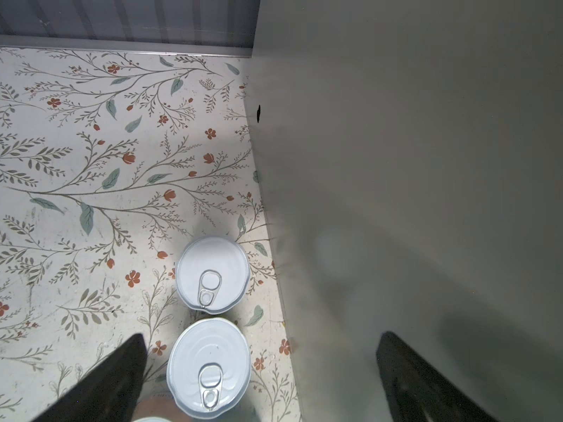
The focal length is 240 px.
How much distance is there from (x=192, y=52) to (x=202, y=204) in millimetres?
262

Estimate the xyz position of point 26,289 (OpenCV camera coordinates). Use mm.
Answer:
(-277, 80, 233)

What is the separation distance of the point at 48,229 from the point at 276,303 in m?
0.284

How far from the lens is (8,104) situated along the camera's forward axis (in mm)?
283

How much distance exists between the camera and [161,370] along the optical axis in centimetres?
24.7

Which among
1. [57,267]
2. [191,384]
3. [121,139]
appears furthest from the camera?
[121,139]

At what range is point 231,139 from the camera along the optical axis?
357 millimetres

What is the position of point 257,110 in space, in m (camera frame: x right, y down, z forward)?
(-0.032, -0.122, 0.306)

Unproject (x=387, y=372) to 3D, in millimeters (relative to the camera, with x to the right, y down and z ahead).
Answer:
(39, 56, 91)

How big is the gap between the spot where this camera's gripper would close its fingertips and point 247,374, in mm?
156

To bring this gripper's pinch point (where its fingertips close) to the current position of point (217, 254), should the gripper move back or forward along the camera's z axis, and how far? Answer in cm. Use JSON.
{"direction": "forward", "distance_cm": 14.9}

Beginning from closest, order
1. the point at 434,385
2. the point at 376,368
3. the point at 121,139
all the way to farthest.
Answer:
the point at 434,385 < the point at 376,368 < the point at 121,139

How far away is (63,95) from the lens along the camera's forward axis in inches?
12.08

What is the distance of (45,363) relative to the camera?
0.724ft

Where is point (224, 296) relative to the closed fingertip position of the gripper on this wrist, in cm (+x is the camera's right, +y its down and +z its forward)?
(-4.9, 2.9, 13.9)

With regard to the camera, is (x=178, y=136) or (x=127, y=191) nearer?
(x=127, y=191)

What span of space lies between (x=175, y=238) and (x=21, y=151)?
0.219m

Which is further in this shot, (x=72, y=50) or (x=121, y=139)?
(x=72, y=50)

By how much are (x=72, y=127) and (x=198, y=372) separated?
331 mm

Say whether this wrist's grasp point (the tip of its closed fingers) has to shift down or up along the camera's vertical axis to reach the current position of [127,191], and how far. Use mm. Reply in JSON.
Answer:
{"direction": "up", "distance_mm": 75}

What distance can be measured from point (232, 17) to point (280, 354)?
0.489m

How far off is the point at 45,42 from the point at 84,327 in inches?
15.56

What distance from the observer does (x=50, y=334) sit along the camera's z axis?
228mm

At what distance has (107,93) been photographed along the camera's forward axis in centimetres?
32.5

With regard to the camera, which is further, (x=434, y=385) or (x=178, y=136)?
(x=178, y=136)

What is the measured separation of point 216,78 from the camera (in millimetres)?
385

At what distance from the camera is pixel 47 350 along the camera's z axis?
0.224 meters
